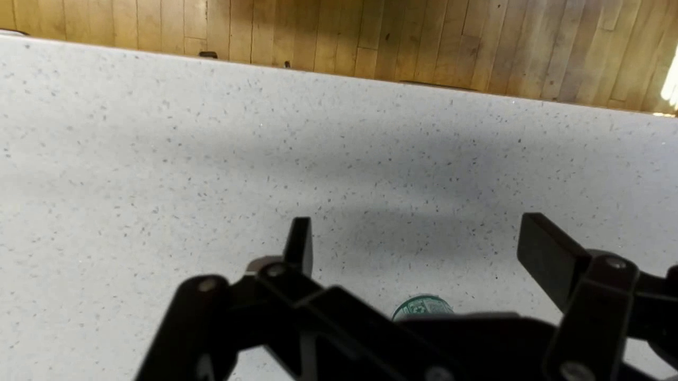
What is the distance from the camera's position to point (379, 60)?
39.66 inches

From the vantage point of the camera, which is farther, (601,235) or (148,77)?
(601,235)

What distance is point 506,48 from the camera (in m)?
1.052

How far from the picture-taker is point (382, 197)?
290 mm

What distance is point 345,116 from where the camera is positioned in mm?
265

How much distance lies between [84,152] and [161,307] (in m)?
0.127

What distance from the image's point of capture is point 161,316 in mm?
302

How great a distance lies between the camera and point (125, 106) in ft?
0.807

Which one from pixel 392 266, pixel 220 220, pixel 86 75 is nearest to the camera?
pixel 86 75

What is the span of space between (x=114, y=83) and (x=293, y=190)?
13.1 centimetres

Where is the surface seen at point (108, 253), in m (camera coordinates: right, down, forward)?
(-0.168, 0.045, 0.279)

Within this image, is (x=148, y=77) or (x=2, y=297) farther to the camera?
(x=2, y=297)

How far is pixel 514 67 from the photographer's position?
1.072 meters

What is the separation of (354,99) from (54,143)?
19.5 centimetres

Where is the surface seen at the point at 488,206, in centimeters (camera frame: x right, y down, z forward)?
(11.5, 1.2, 30.4)

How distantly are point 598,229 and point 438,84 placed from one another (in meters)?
0.796

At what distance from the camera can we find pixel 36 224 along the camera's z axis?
0.266 meters

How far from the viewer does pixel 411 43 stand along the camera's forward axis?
100.7cm

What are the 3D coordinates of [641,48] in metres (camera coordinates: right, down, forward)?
(0.851, -0.405, 1.105)

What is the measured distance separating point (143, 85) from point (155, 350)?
0.205 metres

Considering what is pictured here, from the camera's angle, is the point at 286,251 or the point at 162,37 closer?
the point at 286,251

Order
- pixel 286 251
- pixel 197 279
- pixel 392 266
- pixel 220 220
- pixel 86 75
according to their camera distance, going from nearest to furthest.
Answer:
pixel 197 279
pixel 286 251
pixel 86 75
pixel 220 220
pixel 392 266

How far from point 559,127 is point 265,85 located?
0.706 feet
